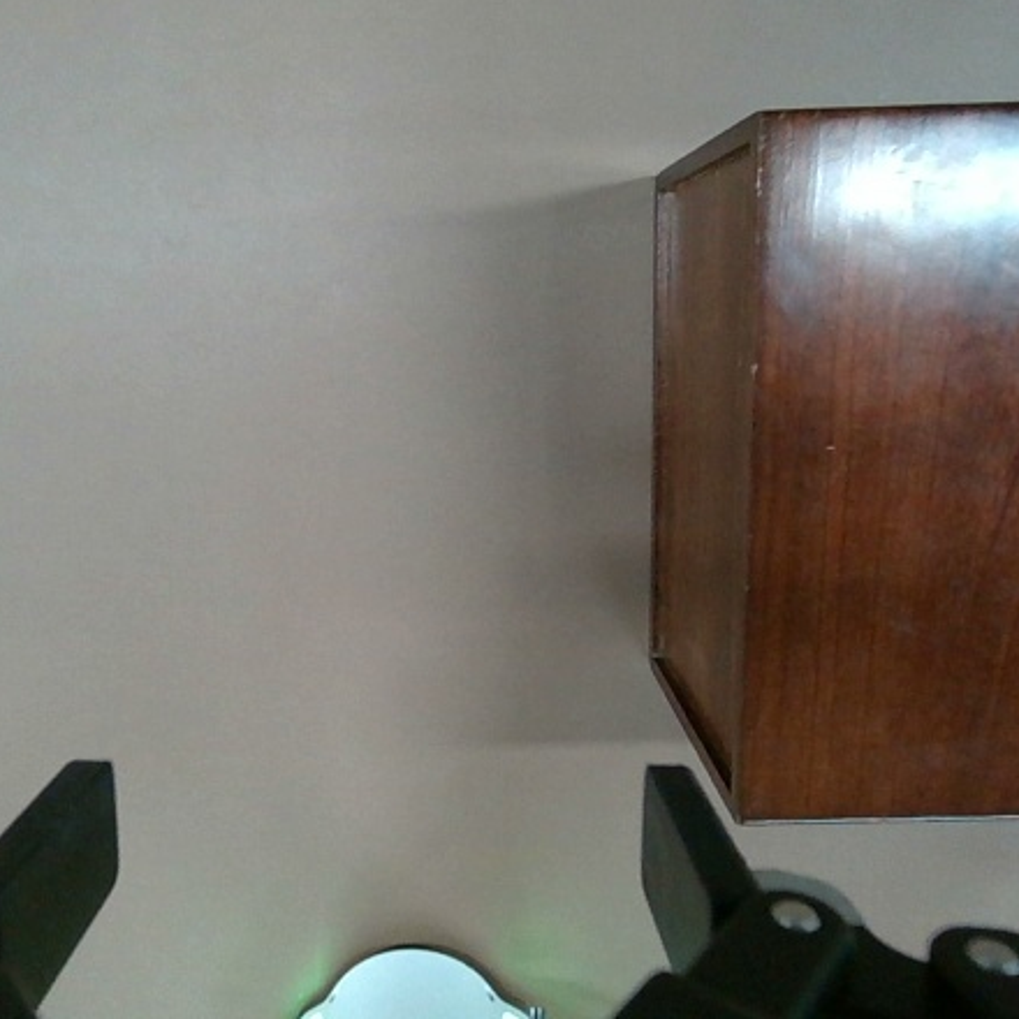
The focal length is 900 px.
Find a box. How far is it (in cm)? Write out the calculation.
Location: (929, 450)
Edge pixels: (910, 110), (910, 816)
Size in the image = 816 - 110 = 706 px
True size ~ 33.8 cm
Depth = focal length * true size / size in the image = 900 * 33.8 / 706 = 43.1 cm
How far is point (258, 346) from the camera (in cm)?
62.6
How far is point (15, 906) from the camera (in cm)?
11.6
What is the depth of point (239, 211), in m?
0.61
